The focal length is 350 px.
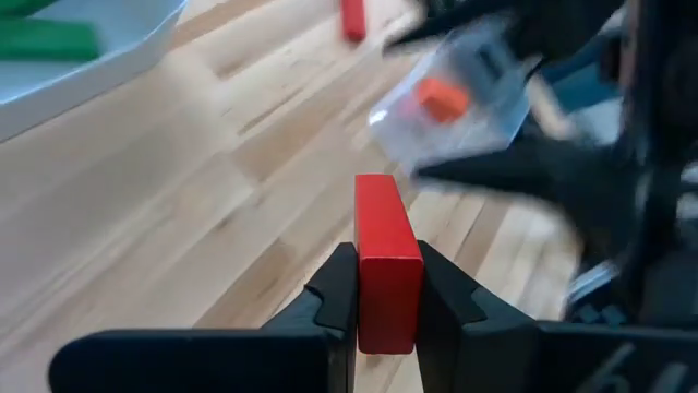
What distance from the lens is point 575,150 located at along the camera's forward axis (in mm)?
146

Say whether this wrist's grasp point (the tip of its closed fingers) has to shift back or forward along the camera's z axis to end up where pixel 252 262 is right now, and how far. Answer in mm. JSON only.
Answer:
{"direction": "forward", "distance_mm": 190}

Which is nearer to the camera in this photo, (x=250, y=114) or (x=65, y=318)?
(x=65, y=318)

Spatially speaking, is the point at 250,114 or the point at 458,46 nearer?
the point at 250,114

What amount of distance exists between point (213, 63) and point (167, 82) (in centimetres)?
4.5

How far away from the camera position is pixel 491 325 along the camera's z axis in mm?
61

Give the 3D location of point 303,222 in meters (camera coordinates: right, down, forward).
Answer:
(-0.045, 0.021, 0.333)

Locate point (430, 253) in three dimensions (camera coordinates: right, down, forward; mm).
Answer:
(21, 15, 96)

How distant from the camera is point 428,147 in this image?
443 millimetres

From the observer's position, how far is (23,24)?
0.760ft

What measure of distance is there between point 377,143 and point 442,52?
0.19 metres

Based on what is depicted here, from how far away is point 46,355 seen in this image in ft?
0.72

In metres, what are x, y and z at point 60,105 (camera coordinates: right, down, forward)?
(-0.194, -0.063, 0.233)

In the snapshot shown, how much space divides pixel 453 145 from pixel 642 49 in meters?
0.34

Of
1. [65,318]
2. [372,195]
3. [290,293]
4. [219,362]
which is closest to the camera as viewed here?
[219,362]

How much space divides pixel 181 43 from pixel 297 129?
124mm

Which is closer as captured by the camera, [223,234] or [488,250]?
[223,234]

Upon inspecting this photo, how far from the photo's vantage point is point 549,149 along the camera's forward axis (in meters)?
0.15

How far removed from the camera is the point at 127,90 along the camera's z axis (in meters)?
0.27

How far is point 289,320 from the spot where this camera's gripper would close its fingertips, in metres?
0.05

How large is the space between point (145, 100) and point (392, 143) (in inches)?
9.90

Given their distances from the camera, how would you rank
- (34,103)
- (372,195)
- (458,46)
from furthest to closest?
(458,46) → (34,103) → (372,195)

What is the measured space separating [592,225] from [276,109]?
27.7cm

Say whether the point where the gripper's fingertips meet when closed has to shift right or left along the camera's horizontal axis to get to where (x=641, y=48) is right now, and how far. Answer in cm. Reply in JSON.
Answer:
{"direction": "right", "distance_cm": 9.9}

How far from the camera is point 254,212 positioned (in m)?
0.31

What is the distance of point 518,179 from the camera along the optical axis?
0.488 feet

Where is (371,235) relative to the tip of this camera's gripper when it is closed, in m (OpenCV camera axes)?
(-0.005, -0.010, -0.017)
